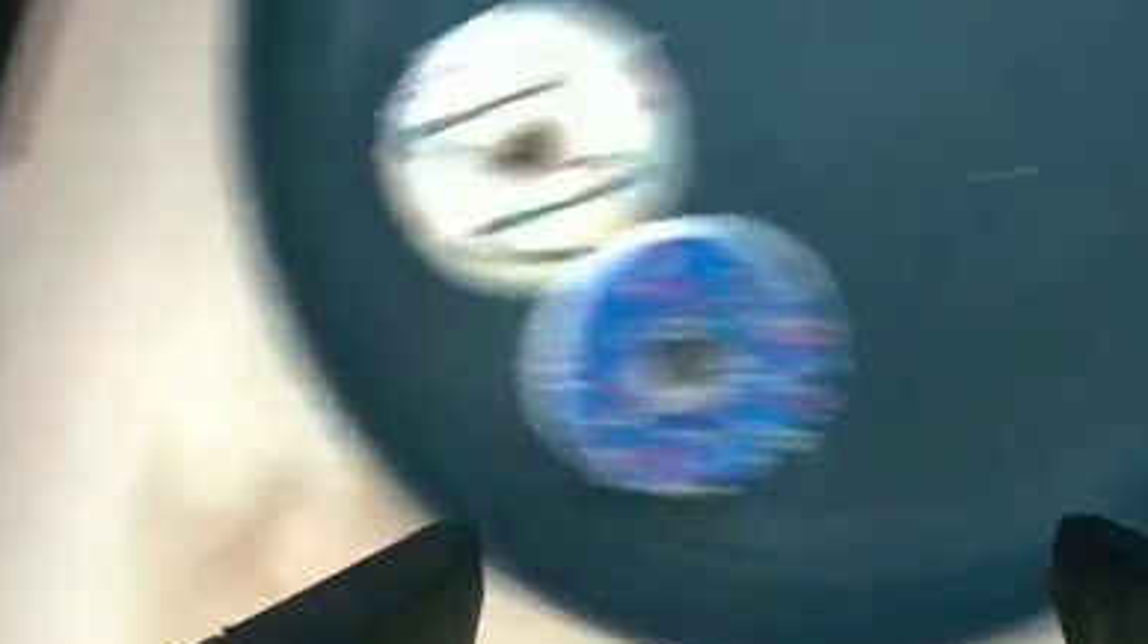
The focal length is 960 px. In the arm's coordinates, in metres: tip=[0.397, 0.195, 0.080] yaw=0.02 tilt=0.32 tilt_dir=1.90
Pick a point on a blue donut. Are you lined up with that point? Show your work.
Blue donut: at (686, 345)
Where the gripper would land: (783, 493)
Gap right in the picture ≈ -0.014 m
Gap up in the picture ≈ 0.025 m
Picture right, in the arm's axes = (cos(yaw), sin(yaw)) = (cos(0.02), sin(0.02)) = (1.000, 0.020)
Picture up, in the arm's axes = (-sin(yaw), cos(yaw)) = (-0.020, 1.000)
Move = gap right × picture right + gap up × picture up = -0.014 × (1.000, 0.020) + 0.025 × (-0.020, 1.000) = (-0.015, 0.025) m
Goal = tip + move = (0.397, 0.195) + (-0.015, 0.025) = (0.382, 0.220) m
Length of the move = √((-0.015)² + 0.025²) = 0.029 m
Lined up (within 0.02 m)? 0.029 ≥ 0.02, so no
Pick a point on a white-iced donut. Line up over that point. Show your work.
White-iced donut: at (535, 120)
Where the gripper would land: (783, 493)
Gap right in the picture ≈ -0.038 m
Gap up in the picture ≈ 0.061 m
Picture right, in the arm's axes = (cos(yaw), sin(yaw)) = (cos(0.02), sin(0.02)) = (1.000, 0.020)
Picture up, in the arm's axes = (-sin(yaw), cos(yaw)) = (-0.020, 1.000)
Move = gap right × picture right + gap up × picture up = -0.038 × (1.000, 0.020) + 0.061 × (-0.020, 1.000) = (-0.039, 0.060) m
Goal = tip + move = (0.397, 0.195) + (-0.039, 0.060) = (0.358, 0.255) m
Length of the move = √((-0.039)² + 0.060²) = 0.072 m
Lined up already (within 0.02 m)? 0.072 ≥ 0.02, so no
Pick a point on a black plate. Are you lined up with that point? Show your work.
Black plate: at (1033, 60)
Where the gripper would land: (783, 493)
Gap right in the picture ≈ 0.041 m
Gap up in the picture ≈ 0.073 m
Picture right, in the arm's axes = (cos(yaw), sin(yaw)) = (cos(0.02), sin(0.02)) = (1.000, 0.020)
Picture up, in the arm's axes = (-sin(yaw), cos(yaw)) = (-0.020, 1.000)
Move = gap right × picture right + gap up × picture up = 0.041 × (1.000, 0.020) + 0.073 × (-0.020, 1.000) = (0.040, 0.074) m
Goal = tip + move = (0.397, 0.195) + (0.040, 0.074) = (0.437, 0.269) m
Length of the move = √(0.040² + 0.074²) = 0.084 m
Lined up (within 0.02 m)? 0.084 ≥ 0.02, so no
